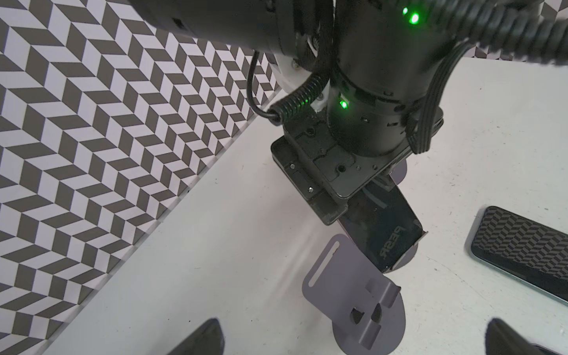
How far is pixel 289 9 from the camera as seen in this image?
88 mm

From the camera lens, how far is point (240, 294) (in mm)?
371

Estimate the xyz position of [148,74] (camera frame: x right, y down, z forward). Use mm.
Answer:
(-200, -150, 479)

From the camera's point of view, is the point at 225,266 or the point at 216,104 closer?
the point at 225,266

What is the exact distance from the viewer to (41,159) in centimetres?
42.6

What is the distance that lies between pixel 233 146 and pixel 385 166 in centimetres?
42.4

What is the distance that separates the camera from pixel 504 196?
282 millimetres

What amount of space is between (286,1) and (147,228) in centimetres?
52.8

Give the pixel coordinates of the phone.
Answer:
[384, 233]

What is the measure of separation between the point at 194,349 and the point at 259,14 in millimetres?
99

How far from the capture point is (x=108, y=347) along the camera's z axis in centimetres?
41.3

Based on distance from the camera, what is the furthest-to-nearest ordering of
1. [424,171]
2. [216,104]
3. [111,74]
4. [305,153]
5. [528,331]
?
[216,104], [111,74], [424,171], [528,331], [305,153]

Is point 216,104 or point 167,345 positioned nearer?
point 167,345

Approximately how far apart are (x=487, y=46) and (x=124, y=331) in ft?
1.628

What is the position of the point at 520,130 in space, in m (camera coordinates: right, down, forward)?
(0.345, -0.067, 0.319)

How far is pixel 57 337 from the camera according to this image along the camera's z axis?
18.98 inches

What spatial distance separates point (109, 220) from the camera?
0.498 meters

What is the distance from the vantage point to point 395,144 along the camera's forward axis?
15.4cm
